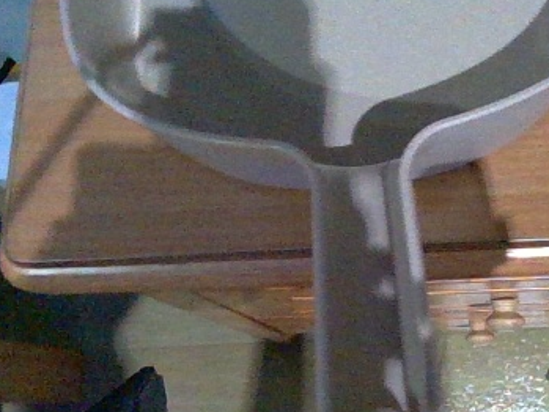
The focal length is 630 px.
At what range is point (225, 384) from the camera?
735mm

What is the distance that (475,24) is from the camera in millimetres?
266

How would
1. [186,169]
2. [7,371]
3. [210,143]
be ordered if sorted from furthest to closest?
[7,371] > [186,169] > [210,143]

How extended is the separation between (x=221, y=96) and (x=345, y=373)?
0.515 ft

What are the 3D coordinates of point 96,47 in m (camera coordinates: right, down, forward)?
(-0.069, -0.061, 0.264)

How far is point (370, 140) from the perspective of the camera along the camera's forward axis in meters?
0.261

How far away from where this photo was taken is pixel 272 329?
58.4cm

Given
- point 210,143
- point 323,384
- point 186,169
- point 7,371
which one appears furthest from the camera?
point 7,371

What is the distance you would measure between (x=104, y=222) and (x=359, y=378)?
0.150 metres

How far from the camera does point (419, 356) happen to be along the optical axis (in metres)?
0.154

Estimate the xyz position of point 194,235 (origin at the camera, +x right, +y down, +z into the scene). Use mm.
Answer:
(-32, 12, 263)

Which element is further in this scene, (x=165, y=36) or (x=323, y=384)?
(x=165, y=36)

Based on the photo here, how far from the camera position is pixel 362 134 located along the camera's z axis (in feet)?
0.862

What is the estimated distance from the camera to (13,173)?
291mm

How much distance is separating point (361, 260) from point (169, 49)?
0.529 ft

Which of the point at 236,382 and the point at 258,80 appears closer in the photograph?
the point at 258,80

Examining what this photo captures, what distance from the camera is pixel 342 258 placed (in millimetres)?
177

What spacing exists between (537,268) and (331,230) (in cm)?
10.6

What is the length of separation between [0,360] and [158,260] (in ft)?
1.434

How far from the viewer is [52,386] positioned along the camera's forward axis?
0.705 meters

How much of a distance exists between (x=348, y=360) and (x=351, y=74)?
147 mm

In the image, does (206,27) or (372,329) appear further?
(206,27)

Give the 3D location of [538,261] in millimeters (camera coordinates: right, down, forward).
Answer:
(105, 22, 237)
